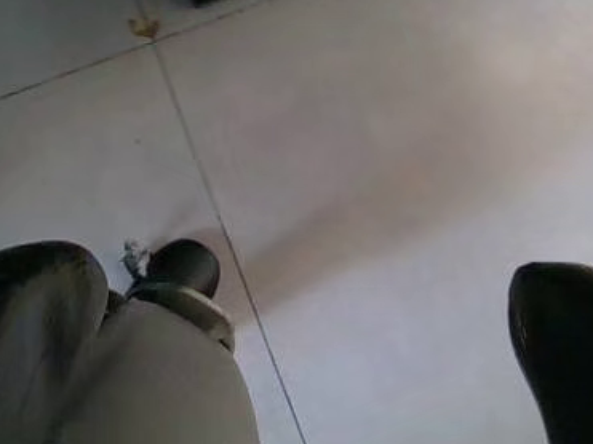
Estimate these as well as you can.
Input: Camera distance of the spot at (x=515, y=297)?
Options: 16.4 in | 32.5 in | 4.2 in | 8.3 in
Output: 4.2 in
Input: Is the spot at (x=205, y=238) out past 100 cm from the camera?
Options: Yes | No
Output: No
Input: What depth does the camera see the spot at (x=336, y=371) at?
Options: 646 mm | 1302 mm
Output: 646 mm
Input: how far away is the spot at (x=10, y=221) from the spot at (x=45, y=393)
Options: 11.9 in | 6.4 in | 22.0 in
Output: 22.0 in
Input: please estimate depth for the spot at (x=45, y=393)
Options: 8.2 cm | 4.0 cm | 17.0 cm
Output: 8.2 cm
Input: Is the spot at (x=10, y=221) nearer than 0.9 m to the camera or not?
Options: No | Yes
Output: Yes
